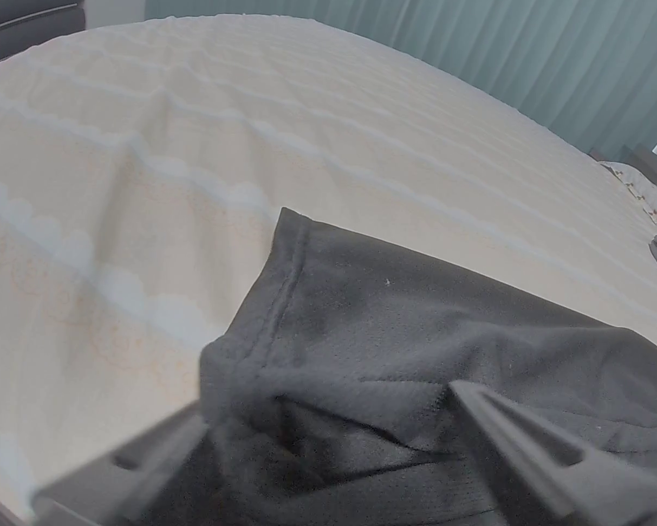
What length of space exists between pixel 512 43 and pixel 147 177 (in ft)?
5.296

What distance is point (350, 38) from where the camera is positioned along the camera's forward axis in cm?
77.0

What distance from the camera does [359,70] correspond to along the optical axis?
0.430 metres

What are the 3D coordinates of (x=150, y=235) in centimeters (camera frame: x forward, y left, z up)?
(11.8, 8.2, 1.2)

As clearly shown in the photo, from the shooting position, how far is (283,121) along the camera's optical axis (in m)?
0.217

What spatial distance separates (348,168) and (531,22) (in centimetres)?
154.5

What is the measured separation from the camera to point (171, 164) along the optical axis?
0.489 ft

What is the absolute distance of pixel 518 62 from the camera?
99.8cm

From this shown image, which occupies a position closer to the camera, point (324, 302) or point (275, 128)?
point (324, 302)

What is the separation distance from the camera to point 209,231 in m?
0.129

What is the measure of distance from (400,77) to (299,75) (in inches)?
11.62

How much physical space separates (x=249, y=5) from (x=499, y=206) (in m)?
1.771

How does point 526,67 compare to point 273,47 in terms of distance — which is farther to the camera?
point 526,67

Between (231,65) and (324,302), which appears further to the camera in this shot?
(231,65)

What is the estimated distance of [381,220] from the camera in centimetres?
16.9

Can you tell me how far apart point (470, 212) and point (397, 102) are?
0.783 feet

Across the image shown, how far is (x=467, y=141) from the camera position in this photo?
0.332 m

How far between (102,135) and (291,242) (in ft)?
0.504

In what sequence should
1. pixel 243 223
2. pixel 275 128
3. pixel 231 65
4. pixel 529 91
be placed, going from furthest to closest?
pixel 529 91
pixel 231 65
pixel 275 128
pixel 243 223

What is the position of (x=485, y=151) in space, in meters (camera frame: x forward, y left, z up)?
(0.329, -0.211, 0.149)

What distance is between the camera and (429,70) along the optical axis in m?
0.760

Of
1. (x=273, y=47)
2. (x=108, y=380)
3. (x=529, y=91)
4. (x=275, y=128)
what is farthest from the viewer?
(x=529, y=91)

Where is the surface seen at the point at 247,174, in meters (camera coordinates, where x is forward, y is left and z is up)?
(0.161, 0.049, 0.052)
